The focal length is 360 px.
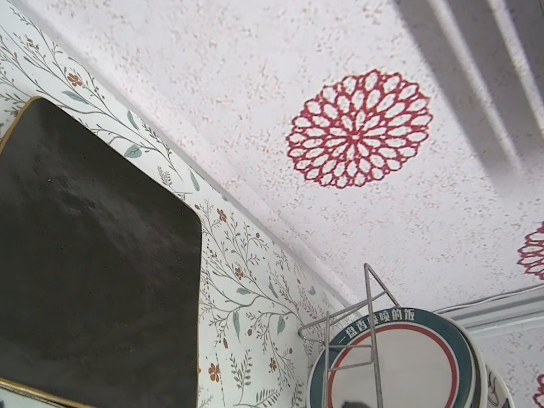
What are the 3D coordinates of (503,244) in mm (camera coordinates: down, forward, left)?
(62, 681, -345)

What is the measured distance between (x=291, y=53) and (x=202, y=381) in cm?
34.8

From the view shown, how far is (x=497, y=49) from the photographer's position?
18.16 inches

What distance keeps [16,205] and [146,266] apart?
117 mm

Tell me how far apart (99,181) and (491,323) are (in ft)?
2.477

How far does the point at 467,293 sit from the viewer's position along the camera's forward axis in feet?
2.550

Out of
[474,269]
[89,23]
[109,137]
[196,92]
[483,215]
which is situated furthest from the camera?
[474,269]

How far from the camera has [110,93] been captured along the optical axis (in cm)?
38.3

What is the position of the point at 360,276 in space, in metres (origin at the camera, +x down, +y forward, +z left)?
(0.129, 0.736, -0.152)

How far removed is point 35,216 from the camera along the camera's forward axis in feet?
0.709

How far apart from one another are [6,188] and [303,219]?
47.9 cm

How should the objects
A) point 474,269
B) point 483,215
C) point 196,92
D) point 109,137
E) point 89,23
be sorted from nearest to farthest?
point 109,137 → point 89,23 → point 196,92 → point 483,215 → point 474,269

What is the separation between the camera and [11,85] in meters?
0.273

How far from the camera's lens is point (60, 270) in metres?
0.218

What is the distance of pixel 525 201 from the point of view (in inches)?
24.29

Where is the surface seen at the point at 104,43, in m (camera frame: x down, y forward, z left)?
(-0.182, 0.398, 0.200)

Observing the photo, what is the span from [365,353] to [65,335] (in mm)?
363

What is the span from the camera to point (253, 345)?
415 millimetres

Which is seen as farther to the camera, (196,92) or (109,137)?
(196,92)

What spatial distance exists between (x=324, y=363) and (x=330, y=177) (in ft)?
0.800

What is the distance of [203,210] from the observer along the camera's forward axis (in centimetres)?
44.2

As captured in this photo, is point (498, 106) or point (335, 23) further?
point (498, 106)

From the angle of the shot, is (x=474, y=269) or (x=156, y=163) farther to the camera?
(x=474, y=269)
